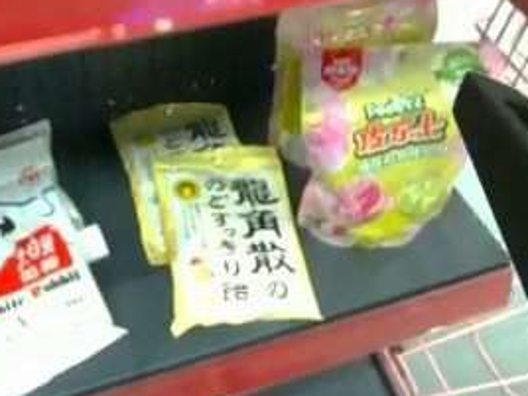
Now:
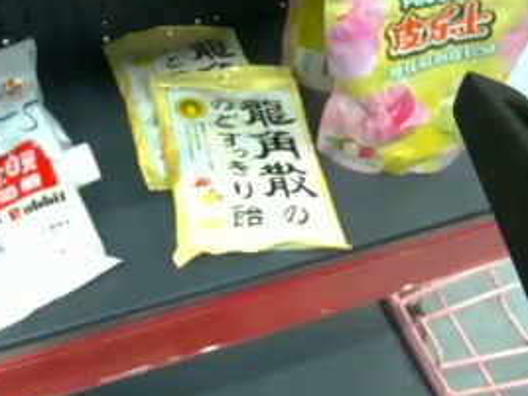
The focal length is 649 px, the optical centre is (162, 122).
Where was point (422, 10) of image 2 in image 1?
[384, 119]
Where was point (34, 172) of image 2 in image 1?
[52, 254]
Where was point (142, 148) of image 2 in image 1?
[145, 225]
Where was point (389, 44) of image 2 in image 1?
[356, 146]
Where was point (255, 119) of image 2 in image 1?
[243, 199]
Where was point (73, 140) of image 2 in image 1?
[85, 219]
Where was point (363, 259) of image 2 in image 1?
[335, 327]
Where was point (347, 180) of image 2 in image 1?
[324, 254]
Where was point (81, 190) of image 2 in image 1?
[92, 265]
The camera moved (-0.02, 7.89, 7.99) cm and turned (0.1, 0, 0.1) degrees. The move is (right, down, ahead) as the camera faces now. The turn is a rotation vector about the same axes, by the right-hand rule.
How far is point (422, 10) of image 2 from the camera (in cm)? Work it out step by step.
In image 1: (384, 119)
Lens distortion: small
Corrected for the turn = (384, 119) rotated by (-0.1, 0, -0.1) degrees = (384, 120)
Shift in y = 120 − 10 = 110 px
Pixels from centre = 120 − 122 = -2 px
Depth = (focal length × move down − pixels from centre × move ahead) ÷ shift = (649 × 7.89 − (-2) × 7.99) ÷ 110 = (5120.61 − (-15.98)) ÷ 110 = 5136.59 ÷ 110 = 46.7 cm
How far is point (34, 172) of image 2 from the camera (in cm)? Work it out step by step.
In image 1: (52, 254)
Lens distortion: small
Corrected for the turn = (52, 254) rotated by (-0.1, 0, -0.1) degrees = (52, 255)
Shift in y = 255 − 172 = 83 px
Pixels from centre = 255 − 122 = 133 px
Depth = (focal length × move down − pixels from centre × move ahead) ÷ shift = (649 × 7.89 − 133 × 7.99) ÷ 83 = (5120.61 − 1062.67) ÷ 83 = 4057.94 ÷ 83 = 48.9 cm
